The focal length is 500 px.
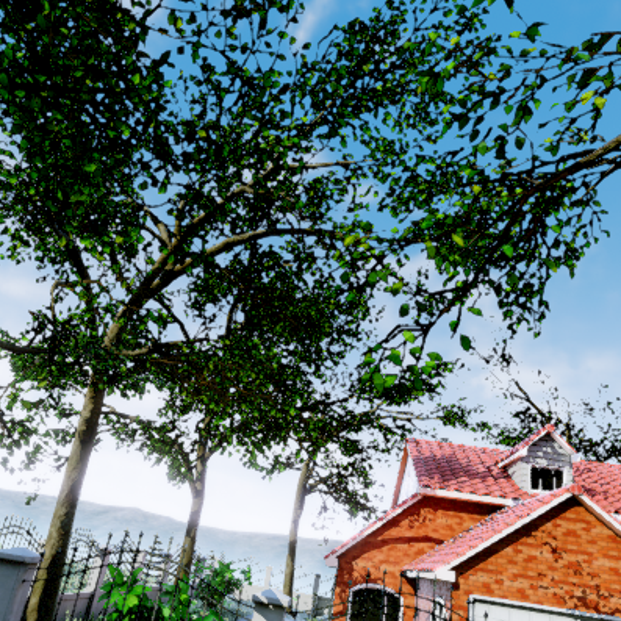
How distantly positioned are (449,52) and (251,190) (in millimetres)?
9448

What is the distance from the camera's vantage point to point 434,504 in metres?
18.6

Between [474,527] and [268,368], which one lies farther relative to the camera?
[474,527]

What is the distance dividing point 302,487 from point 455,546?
18.7 m

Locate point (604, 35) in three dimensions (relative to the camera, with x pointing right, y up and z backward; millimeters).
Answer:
(2613, 2389, -4897)

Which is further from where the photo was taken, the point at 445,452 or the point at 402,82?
the point at 445,452

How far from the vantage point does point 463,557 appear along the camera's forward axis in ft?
39.7

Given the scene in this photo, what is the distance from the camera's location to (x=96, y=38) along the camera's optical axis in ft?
11.7

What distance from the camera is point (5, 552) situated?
19.0 feet

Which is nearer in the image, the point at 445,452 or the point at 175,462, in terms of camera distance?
the point at 175,462

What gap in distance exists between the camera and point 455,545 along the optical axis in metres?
14.4

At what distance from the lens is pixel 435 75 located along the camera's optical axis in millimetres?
4334

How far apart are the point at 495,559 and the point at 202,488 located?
13.1 meters

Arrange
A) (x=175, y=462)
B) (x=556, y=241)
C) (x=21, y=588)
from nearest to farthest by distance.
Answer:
1. (x=21, y=588)
2. (x=556, y=241)
3. (x=175, y=462)

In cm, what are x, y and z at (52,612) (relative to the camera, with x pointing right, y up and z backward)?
(-596, -698, -1056)

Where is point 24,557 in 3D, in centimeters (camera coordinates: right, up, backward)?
(-354, -307, -575)

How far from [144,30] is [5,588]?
6.20m

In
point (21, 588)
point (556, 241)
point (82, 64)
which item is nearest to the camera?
point (82, 64)

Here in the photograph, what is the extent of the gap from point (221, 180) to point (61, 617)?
14066 millimetres

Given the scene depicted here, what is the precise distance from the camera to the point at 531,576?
39.7ft

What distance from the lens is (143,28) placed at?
3353 mm

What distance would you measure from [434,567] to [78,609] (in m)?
10.4

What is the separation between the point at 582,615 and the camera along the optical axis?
11705mm
